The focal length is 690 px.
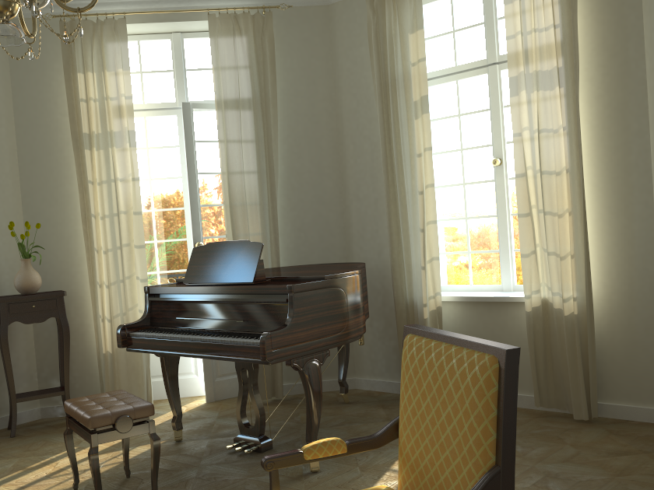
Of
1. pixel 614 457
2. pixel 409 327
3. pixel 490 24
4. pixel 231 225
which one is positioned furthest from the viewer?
pixel 231 225

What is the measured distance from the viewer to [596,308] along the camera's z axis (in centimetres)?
480

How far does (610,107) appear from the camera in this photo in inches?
183

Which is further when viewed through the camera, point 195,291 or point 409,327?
point 195,291

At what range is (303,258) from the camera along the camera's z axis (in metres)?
6.27

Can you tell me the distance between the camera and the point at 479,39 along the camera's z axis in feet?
18.5

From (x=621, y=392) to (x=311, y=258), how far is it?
284 centimetres

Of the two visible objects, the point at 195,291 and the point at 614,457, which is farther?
the point at 195,291

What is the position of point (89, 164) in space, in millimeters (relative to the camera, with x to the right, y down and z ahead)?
(-2026, -686, 5981)

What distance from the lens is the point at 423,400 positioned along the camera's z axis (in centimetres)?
223

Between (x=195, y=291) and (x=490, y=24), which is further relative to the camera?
(x=490, y=24)

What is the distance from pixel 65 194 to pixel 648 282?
15.7ft

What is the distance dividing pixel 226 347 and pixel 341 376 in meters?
1.86

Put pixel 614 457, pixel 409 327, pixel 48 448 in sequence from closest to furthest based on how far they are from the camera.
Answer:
pixel 409 327 < pixel 614 457 < pixel 48 448

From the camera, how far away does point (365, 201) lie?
611 centimetres

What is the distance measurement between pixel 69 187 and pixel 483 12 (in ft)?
12.6

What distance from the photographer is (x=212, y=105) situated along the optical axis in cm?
631

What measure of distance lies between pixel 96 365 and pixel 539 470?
3.99 metres

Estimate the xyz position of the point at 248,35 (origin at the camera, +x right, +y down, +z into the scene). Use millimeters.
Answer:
(-677, -1821, 6051)

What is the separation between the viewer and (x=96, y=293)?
6.05m

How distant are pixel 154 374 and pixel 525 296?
3.53 metres

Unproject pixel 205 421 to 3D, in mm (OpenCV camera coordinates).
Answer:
(-978, 1424, 5570)

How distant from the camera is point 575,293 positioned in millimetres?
4682
